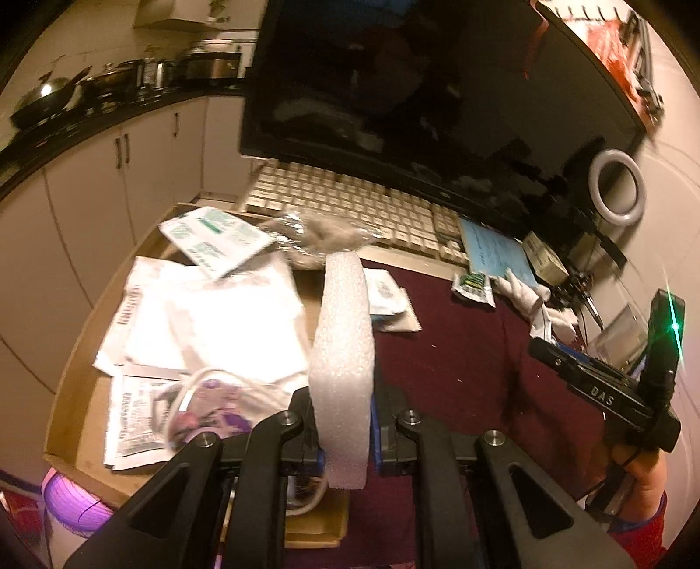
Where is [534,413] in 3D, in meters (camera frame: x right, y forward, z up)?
(0.233, 0.252, -0.150)

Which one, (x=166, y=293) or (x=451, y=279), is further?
(x=451, y=279)

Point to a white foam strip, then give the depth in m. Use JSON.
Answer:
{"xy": [346, 332], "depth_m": 0.069}

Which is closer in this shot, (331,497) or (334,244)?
(331,497)

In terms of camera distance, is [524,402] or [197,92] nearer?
[524,402]

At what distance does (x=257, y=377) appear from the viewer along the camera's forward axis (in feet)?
0.549

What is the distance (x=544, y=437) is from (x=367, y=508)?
0.239 metres

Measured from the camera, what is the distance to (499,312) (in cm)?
37.0

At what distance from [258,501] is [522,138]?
52.7cm

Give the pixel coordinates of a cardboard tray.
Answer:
[78,394]

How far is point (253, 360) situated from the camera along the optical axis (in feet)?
0.568

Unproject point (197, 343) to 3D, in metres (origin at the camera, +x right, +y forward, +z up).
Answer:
(-0.107, 0.165, -0.035)

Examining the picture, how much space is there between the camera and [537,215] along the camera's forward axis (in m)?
0.437

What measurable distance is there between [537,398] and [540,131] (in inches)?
16.84

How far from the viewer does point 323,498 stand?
0.143m

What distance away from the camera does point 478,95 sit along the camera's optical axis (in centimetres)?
28.9

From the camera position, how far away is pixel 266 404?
0.489 feet

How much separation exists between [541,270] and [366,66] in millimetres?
456

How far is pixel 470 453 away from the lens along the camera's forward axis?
6.5 centimetres

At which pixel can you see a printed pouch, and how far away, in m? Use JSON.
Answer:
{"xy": [211, 411], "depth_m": 0.128}
